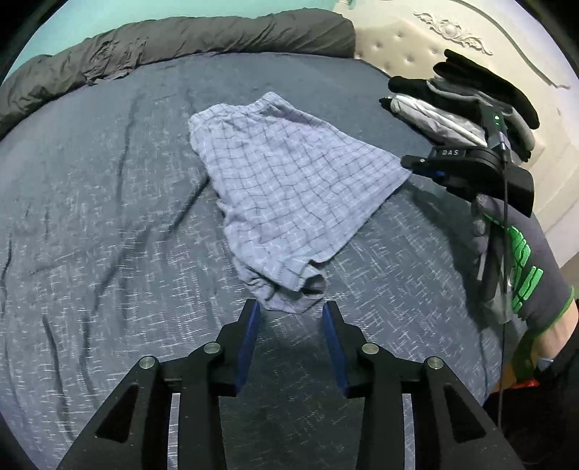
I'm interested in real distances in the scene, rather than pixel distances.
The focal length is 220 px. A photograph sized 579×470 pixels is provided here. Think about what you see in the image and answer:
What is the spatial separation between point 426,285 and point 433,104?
1.400 ft

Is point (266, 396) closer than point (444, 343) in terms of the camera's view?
Yes

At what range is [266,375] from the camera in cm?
13.0

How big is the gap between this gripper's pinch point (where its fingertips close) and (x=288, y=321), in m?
0.029

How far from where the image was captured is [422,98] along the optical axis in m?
0.366

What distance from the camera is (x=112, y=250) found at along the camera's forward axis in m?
0.150

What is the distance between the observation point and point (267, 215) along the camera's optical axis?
0.642ft

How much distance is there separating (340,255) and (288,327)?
0.253ft

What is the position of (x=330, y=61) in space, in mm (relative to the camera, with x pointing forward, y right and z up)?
(650, 152, 748)

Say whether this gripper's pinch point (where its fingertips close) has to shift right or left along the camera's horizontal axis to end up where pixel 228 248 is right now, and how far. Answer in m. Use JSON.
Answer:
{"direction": "left", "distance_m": 0.051}

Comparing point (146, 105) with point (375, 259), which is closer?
point (375, 259)

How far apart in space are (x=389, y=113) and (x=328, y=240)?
1.572 ft

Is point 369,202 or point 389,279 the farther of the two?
point 369,202

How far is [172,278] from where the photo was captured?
0.156 metres

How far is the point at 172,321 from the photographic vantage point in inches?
5.44

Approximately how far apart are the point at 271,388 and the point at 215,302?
0.235 feet

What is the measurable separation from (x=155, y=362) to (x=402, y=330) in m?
0.173

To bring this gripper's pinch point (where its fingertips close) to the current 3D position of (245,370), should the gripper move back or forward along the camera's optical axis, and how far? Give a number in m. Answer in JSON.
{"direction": "back", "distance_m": 0.050}

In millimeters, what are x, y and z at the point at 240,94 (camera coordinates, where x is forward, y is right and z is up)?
(345, -97, 295)

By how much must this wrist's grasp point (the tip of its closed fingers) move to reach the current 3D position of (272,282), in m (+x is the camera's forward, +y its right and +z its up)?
(0.032, -0.014, 0.011)

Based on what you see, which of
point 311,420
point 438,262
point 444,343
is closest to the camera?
point 311,420

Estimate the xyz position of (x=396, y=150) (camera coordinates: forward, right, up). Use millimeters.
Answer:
(339, 185, 176)

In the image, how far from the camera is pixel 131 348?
0.386 feet

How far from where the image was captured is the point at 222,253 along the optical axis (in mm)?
176

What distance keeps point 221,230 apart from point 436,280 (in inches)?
8.29

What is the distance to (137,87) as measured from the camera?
32.3 centimetres

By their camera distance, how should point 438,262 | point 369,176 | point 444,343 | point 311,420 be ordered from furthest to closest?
1. point 369,176
2. point 438,262
3. point 444,343
4. point 311,420
